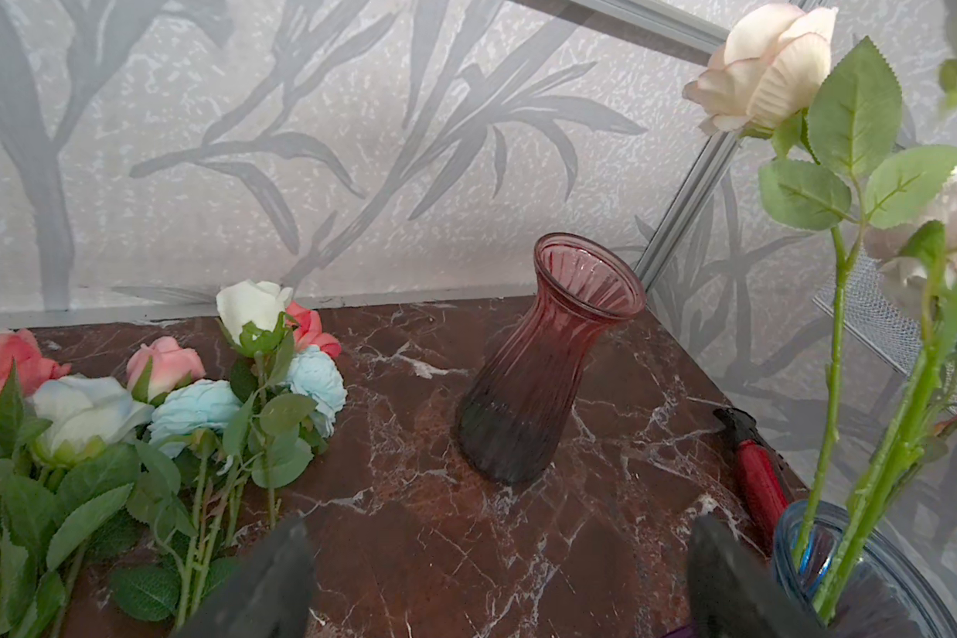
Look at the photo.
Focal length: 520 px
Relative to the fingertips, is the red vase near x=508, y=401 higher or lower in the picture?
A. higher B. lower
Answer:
A
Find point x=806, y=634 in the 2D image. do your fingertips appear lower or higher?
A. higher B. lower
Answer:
A
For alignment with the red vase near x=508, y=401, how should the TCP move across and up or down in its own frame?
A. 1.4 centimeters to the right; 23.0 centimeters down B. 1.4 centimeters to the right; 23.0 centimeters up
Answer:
A
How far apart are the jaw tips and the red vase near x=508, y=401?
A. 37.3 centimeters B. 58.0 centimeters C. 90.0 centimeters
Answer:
A
